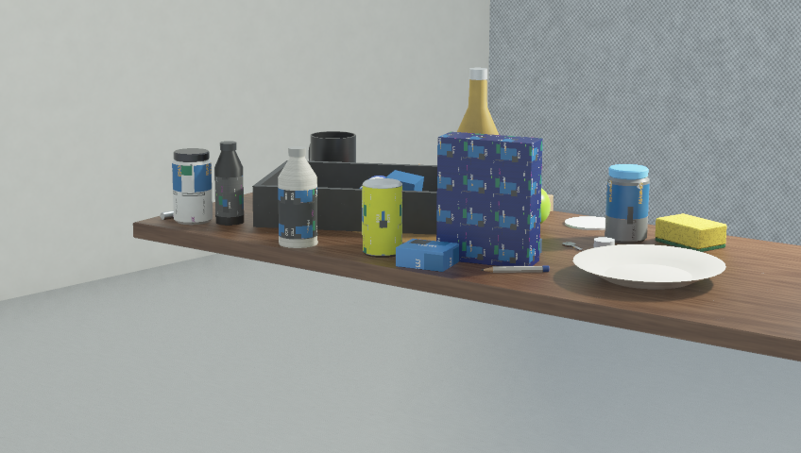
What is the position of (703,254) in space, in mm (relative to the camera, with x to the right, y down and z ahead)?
(485, 45, 2340)

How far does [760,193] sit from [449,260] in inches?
149.74

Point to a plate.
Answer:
(649, 265)

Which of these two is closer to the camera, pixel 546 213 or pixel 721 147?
pixel 546 213

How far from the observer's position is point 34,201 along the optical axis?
16.820ft

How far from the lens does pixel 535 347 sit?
4598 mm

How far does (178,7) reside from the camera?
544.2 centimetres

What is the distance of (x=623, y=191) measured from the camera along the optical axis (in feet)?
8.138

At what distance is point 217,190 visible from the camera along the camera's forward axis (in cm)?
262.3

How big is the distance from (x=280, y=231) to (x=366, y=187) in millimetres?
189

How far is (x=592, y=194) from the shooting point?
21.223ft

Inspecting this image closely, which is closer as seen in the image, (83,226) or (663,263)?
(663,263)

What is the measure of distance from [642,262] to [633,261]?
15mm

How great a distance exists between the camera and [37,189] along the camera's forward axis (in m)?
5.127

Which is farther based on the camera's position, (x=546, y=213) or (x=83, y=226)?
(x=83, y=226)

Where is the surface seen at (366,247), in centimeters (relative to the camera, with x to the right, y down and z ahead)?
(-5.5, 3.5, 240.7)

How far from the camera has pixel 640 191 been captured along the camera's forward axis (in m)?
2.483

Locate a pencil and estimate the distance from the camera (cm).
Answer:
(517,269), 230.9 cm

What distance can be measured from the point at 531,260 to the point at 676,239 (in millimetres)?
296
